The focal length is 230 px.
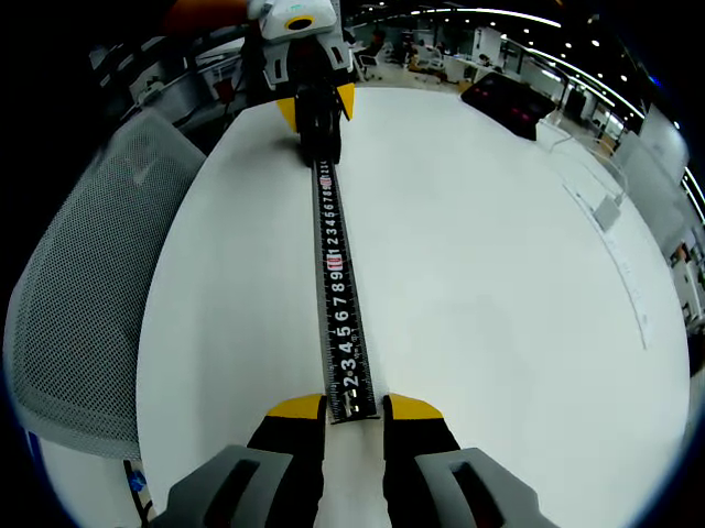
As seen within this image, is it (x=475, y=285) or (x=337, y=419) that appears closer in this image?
(x=337, y=419)

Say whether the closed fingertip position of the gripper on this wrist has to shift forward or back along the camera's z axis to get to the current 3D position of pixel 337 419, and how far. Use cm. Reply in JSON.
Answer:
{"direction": "back", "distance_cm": 2.0}

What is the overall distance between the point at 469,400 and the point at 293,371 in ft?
0.38

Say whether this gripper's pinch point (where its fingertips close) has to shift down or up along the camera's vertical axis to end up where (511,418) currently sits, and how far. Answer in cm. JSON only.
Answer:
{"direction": "down", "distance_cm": 3.2}

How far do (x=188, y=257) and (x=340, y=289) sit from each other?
160 millimetres

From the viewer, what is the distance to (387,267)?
0.17 meters

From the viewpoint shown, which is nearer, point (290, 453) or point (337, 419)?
point (290, 453)

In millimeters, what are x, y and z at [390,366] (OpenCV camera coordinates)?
(22, 53, 138)

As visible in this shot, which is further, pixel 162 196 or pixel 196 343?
pixel 162 196

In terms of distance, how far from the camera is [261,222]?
20.2 centimetres

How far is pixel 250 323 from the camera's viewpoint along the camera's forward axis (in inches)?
6.06

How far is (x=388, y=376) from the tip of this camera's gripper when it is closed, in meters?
0.02

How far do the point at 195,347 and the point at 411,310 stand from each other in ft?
0.54

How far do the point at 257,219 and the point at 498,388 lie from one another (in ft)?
0.81

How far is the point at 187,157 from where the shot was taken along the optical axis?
10.98 inches

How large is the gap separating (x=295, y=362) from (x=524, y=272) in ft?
0.65

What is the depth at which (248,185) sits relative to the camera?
0.23 metres

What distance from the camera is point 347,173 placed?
0.23 meters

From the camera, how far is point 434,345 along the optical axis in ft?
0.47

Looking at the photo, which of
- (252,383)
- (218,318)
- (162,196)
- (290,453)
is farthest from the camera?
(162,196)

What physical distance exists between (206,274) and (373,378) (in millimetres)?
162

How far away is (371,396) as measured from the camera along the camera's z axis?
0.371 feet

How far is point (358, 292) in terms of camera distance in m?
0.16

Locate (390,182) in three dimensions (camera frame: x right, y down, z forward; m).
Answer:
(0.037, -0.101, 0.220)

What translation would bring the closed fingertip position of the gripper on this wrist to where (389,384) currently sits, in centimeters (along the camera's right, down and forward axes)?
(1.7, 0.1, 0.7)

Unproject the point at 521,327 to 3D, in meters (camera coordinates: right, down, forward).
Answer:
(0.128, 0.035, 0.144)

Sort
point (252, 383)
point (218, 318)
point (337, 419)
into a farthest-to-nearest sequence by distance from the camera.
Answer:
point (218, 318), point (252, 383), point (337, 419)
